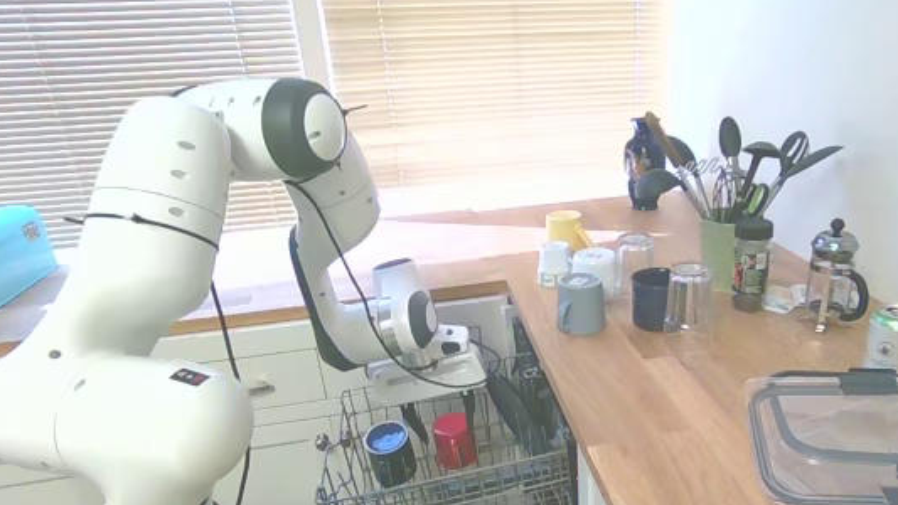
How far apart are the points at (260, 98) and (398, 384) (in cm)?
60.2
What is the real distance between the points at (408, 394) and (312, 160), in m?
0.575
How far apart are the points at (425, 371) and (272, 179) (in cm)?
51.2
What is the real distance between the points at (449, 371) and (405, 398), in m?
0.094
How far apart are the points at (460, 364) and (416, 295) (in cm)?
18.1
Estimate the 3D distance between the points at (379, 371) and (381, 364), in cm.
1.5
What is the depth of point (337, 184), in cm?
80.8
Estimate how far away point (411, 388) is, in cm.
115.8
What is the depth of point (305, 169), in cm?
68.1
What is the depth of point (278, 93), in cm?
65.8
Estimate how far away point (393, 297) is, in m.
1.010
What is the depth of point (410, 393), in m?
1.161
